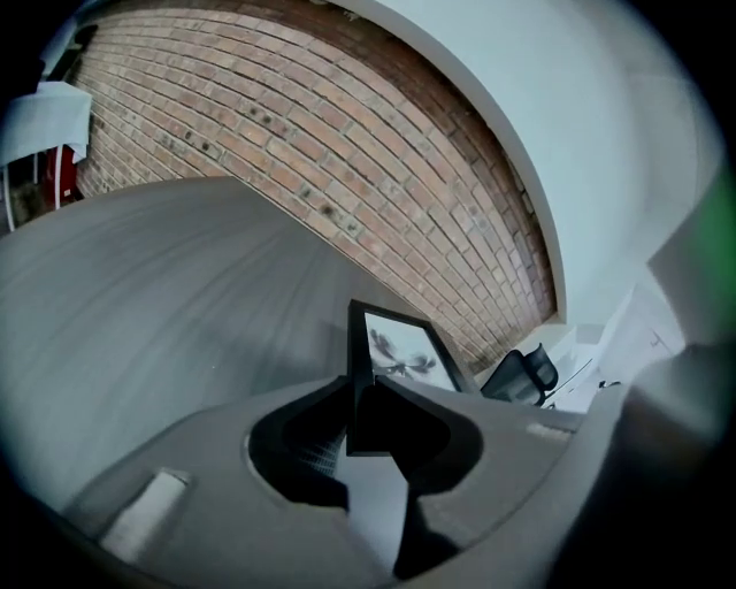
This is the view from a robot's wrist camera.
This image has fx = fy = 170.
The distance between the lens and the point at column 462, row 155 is 46 cm.
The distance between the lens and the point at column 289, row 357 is 21 cm.
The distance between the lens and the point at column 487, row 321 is 89 cm.
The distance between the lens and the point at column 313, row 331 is 27 cm.
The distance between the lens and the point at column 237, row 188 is 41 cm.
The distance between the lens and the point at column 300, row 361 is 22 cm.
